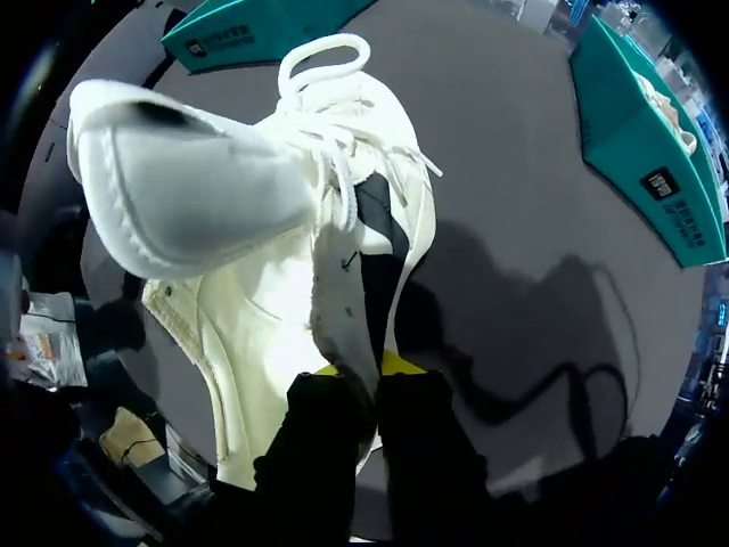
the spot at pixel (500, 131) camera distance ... 0.211 m.
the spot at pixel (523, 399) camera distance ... 0.179 m.
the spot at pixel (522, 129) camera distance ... 0.208 m.
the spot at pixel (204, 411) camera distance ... 0.218 m.
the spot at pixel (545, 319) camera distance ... 0.186 m.
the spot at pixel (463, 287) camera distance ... 0.201 m.
